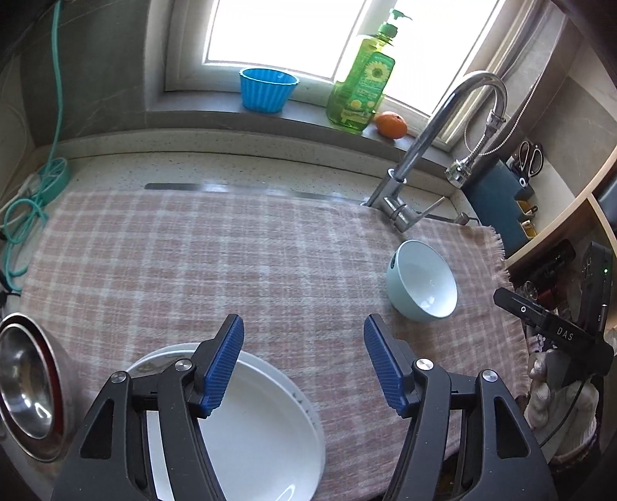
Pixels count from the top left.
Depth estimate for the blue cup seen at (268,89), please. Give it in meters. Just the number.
0.328
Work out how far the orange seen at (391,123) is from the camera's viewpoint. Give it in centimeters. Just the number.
43.5
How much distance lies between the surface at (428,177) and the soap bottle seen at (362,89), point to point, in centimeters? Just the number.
29.7
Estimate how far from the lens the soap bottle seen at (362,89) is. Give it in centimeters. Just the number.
34.8
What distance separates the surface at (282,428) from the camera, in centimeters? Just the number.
16.7
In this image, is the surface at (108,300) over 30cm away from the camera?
no
